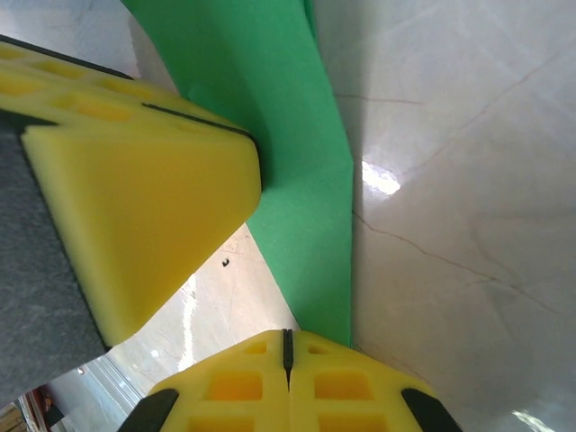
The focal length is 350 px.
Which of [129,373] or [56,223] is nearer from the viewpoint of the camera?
[56,223]

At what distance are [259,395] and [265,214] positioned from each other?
37 millimetres

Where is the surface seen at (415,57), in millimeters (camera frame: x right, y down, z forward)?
(19, -23, 50)

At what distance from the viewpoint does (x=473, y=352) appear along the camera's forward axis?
0.208 feet

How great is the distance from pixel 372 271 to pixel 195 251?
0.113ft

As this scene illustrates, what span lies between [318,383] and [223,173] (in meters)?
0.045

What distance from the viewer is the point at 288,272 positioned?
0.273 feet

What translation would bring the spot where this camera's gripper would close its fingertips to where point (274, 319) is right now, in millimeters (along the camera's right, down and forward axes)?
(-4, -6, 6)

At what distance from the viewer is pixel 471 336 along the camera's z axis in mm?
62

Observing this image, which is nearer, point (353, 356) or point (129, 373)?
point (353, 356)

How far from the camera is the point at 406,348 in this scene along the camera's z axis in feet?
0.239

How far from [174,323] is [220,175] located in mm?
104

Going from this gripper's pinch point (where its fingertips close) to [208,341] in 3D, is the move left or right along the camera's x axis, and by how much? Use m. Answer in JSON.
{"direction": "left", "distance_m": 0.030}

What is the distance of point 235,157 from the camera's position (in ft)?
0.208

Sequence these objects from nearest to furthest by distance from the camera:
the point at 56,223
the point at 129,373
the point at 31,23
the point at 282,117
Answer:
1. the point at 56,223
2. the point at 282,117
3. the point at 31,23
4. the point at 129,373

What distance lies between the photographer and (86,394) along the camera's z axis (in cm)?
36.6

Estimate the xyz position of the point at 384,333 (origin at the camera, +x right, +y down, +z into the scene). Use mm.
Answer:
(21, 25, 75)

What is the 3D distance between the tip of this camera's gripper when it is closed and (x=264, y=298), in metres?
0.015

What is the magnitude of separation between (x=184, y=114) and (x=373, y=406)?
6.1 centimetres

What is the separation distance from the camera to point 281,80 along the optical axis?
6.2 cm

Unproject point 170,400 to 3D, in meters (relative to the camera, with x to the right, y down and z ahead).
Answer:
(-0.019, 0.031, 0.060)

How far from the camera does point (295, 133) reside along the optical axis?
0.215 feet

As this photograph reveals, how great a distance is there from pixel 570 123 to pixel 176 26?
0.068 m

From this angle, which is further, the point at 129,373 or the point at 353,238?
the point at 129,373

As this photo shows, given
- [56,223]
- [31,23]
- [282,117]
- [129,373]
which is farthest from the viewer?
[129,373]

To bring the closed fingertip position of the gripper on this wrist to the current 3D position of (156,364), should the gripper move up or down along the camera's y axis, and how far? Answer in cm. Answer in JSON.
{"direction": "down", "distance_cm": 4.2}

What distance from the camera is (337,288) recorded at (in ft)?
0.249
